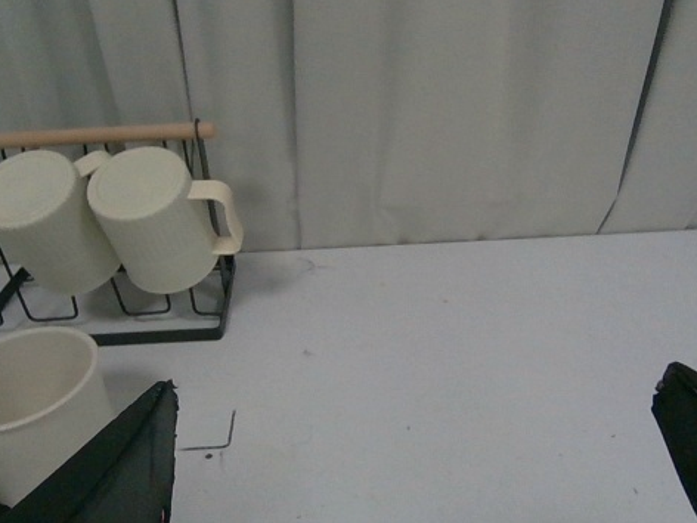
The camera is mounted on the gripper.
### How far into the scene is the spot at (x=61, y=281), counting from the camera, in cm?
Estimated at 46.8 cm.

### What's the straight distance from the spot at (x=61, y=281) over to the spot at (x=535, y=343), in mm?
Roughly 398 mm in a straight line.

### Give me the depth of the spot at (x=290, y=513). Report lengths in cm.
I'd estimate 37.3 cm.

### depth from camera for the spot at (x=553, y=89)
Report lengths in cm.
I'd estimate 53.9 cm.

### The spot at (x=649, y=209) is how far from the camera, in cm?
The spot at (x=649, y=209) sits about 63.9 cm away.

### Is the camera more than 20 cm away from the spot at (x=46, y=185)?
yes

